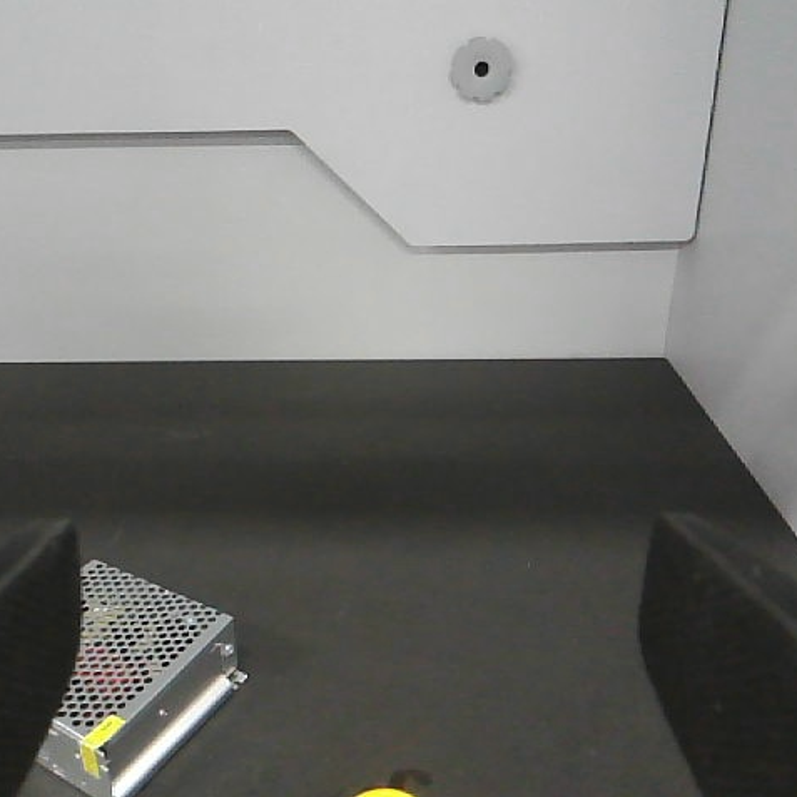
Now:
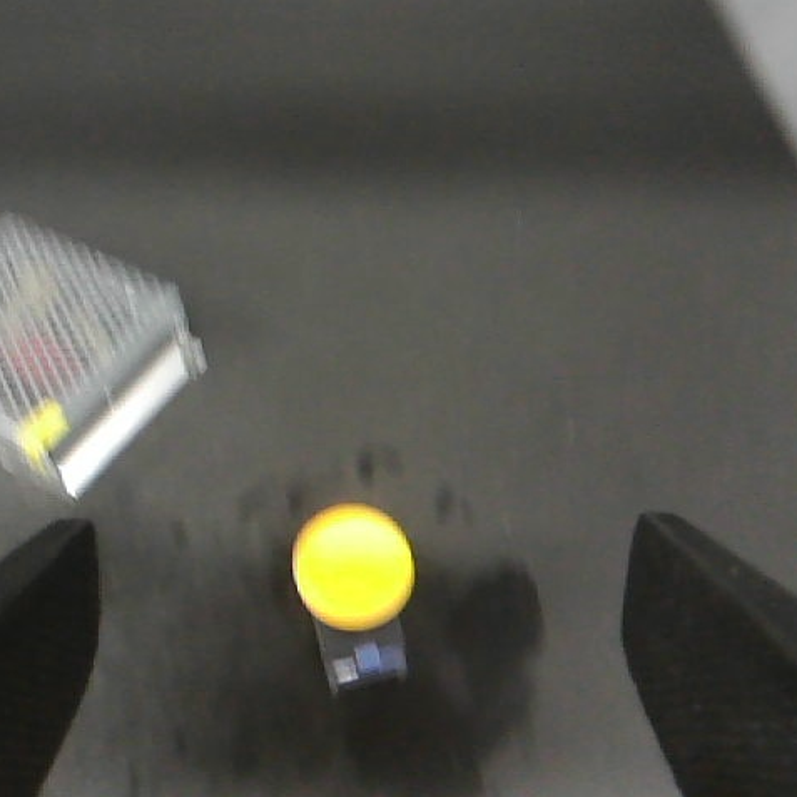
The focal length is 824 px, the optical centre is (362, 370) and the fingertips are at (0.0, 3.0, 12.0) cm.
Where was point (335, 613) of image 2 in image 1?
out of view
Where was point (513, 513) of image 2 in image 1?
out of view
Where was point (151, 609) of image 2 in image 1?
out of view
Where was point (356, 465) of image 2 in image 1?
[388, 781]
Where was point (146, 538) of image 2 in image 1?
out of view
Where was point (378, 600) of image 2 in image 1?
out of view
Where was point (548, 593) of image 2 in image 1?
out of view
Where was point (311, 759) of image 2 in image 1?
out of view
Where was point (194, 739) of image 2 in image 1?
out of view
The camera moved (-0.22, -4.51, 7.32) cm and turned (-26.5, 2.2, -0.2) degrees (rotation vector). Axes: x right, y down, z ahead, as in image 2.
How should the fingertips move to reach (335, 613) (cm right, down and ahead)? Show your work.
Match in image 1: out of view, so can't triangulate
Estimated depth ≈ 26.4 cm
Right of the camera = (x - centre x) × depth / focal length = (335 - 362) × 26.4 / 824 = -0.9 cm
Down from the camera = (y - centre y) × depth / focal length = (613 - 370) × 26.4 / 824 = 7.8 cm
From the fingertips = (right, down, depth) - fingertips = (-0.9, 7.8, 26.4) - (0.0, 3.0, 12.0) = (-0.9, 4.8, 14.4) cm
Between the fingers? no
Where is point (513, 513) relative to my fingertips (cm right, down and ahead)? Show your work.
Match in image 1: out of view, so can't triangulate
Estimated depth ≈ 36.9 cm
Right of the camera = (x - centre x) × depth / focal length = (513 - 362) × 36.9 / 824 = 6.8 cm
Down from the camera = (y - centre y) × depth / focal length = (513 - 370) × 36.9 / 824 = 6.4 cm
From the fingertips = (right, down, depth) - fingertips = (6.8, 6.4, 36.9) - (0.0, 3.0, 12.0) = (6.8, 3.4, 24.9) cm
Between the fingers? no
